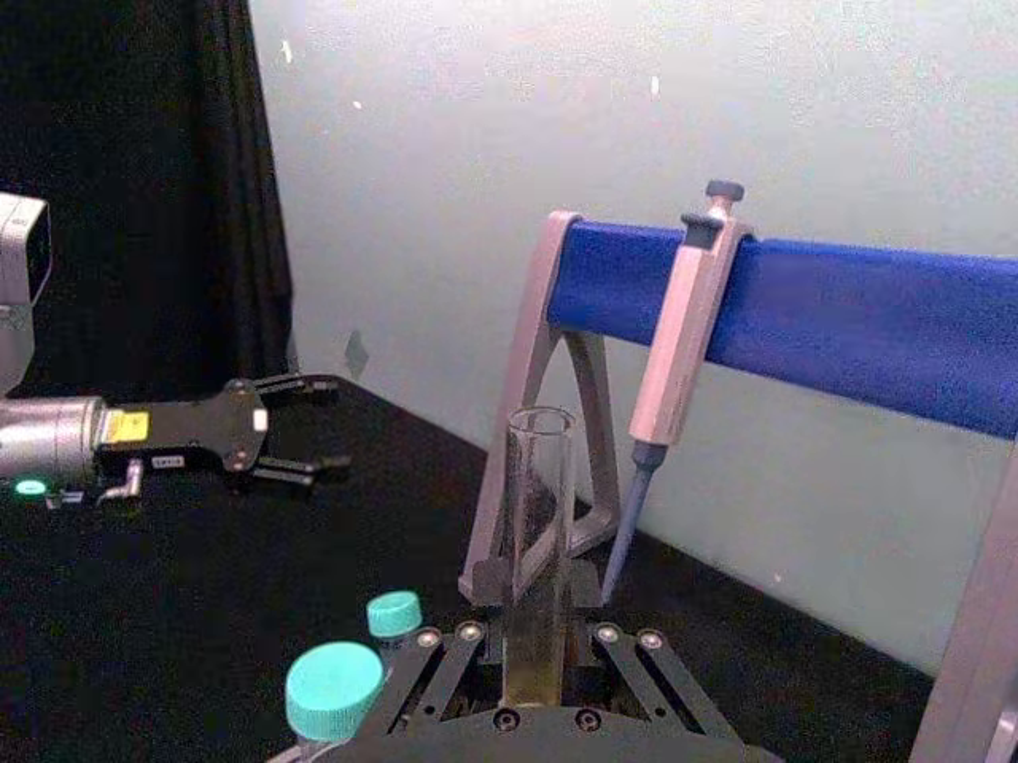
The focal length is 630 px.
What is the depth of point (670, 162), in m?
0.47
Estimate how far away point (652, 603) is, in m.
0.46
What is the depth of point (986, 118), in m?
0.32
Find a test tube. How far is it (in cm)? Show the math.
Position in the image: (535, 464)
Endpoints: (505, 556), (567, 556)
Size in the image = 567 - 505 = 62 px
Actual size ~ 1.4 cm
Distance = focal length * actual size / size in the image = 630 * 1.4 / 62 = 14.2 cm
